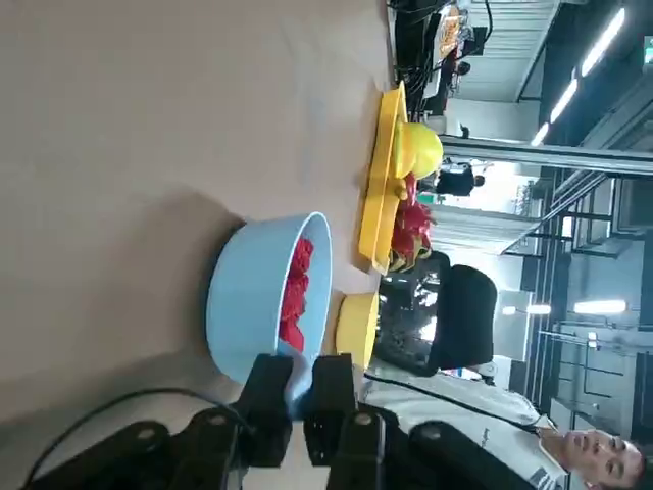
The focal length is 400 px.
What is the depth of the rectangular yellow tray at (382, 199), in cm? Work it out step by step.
Actual span: about 30.5 cm
Opposite edges: (371, 264), (399, 86)
Span in the image = sqrt((399 - 371)^2 + (264 - 86)^2) = 180 px
Depth = focal length * actual span / span in the image = 400 * 30.5 / 180 = 67.8 cm
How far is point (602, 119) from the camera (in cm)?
523.4
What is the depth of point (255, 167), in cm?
25.9
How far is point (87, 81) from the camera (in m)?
0.131
